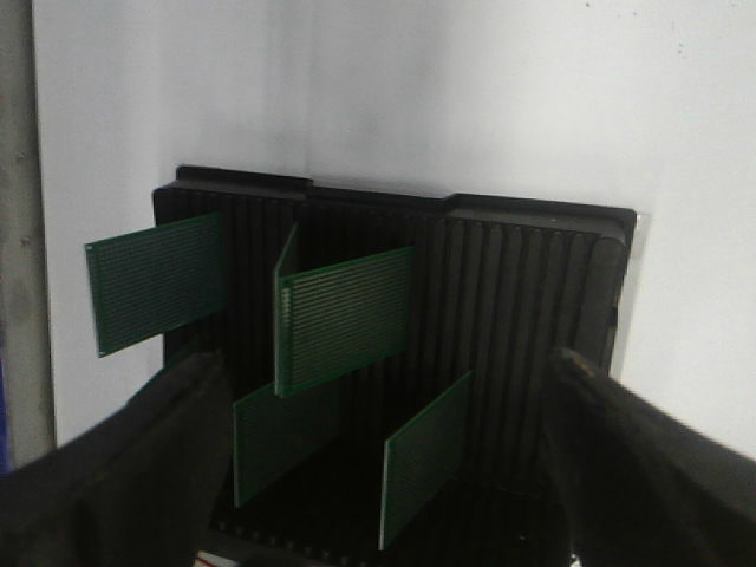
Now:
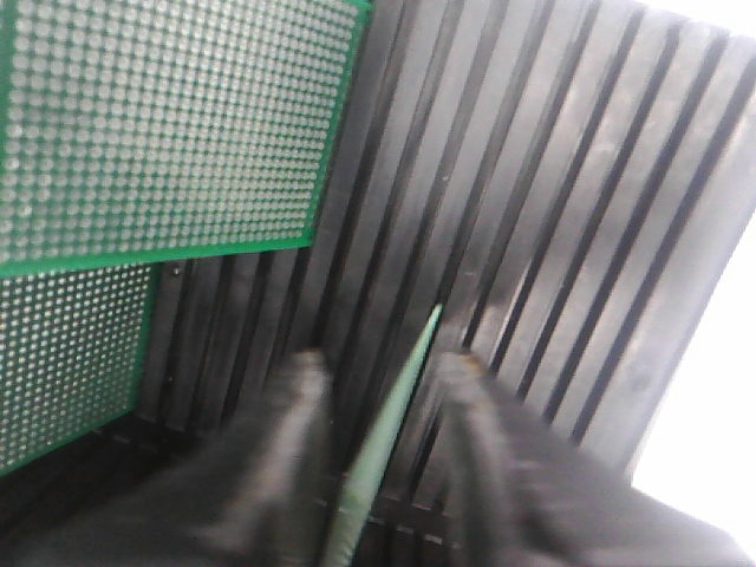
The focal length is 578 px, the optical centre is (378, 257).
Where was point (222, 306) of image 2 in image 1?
[371, 381]
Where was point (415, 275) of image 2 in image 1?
[457, 357]
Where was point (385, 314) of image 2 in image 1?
[447, 377]
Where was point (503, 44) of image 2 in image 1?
[471, 253]
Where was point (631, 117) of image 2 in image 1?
[538, 275]
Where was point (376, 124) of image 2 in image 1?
[424, 292]
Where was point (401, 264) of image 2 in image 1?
[449, 353]
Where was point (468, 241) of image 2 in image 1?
[478, 338]
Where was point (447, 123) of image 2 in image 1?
[455, 288]
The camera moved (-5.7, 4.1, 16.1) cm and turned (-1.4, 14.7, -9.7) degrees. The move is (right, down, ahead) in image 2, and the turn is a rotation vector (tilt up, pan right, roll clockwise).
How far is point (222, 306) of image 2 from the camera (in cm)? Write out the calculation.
Match in image 1: (371, 381)
Lens distortion: small
Without the rotation = (371, 381) rotated by (1.4, -14.7, 9.7) degrees = (199, 355)
Disparity in y = 355 - 306 = 49 px
Pixels from centre = 355 - 257 = 98 px
Depth = (focal length · move down - pixels from centre · move ahead) / disparity = (578 · 4.1 - 98 · 16.1) / 49 = (2369.8 - 1577.8) / 49 = 792 / 49 = 16.2 cm
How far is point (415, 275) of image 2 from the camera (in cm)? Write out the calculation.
Match in image 1: (457, 357)
Lens distortion: small
Without the rotation = (457, 357) rotated by (1.4, -14.7, 9.7) degrees = (292, 342)
Disparity in x = 292 - 415 = -123 px
Pixels from centre = 292 - 378 = -86 px
Depth = (focal length · move right - pixels from centre · move ahead) / disparity = (578 · (-5.7) - (-86) · 16.1) / (-123) = (-3294.6 - (-1384.6)) / (-123) = -1910 / (-123) = 15.5 cm
